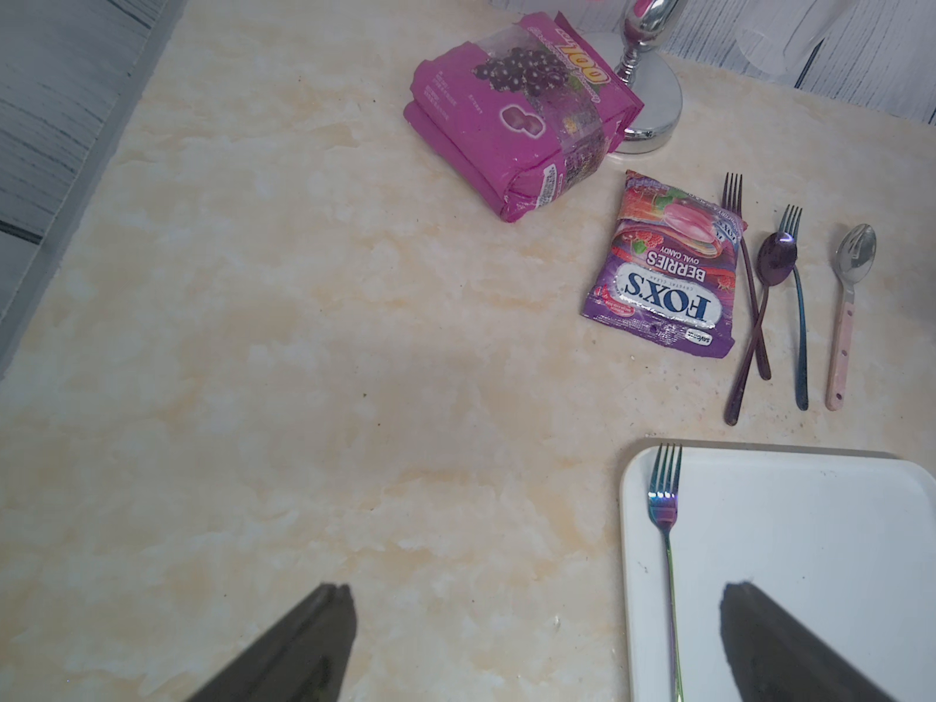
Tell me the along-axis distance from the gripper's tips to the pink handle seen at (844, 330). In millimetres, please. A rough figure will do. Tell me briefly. 294 mm ahead.
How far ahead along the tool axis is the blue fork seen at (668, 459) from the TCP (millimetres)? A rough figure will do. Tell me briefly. Roughly 173 mm ahead of the tips.
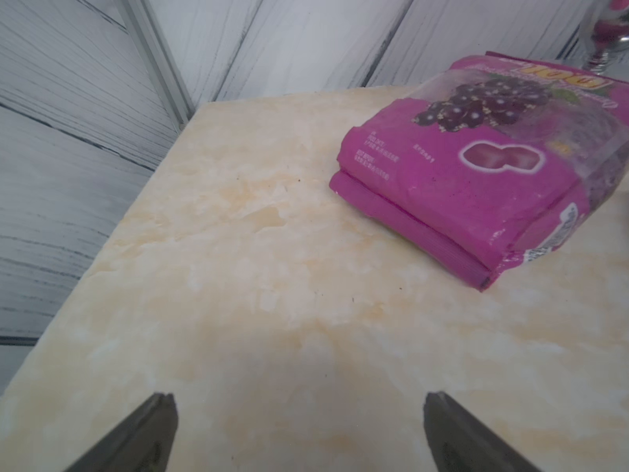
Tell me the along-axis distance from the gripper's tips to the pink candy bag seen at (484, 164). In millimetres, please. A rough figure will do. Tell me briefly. 84 mm ahead.
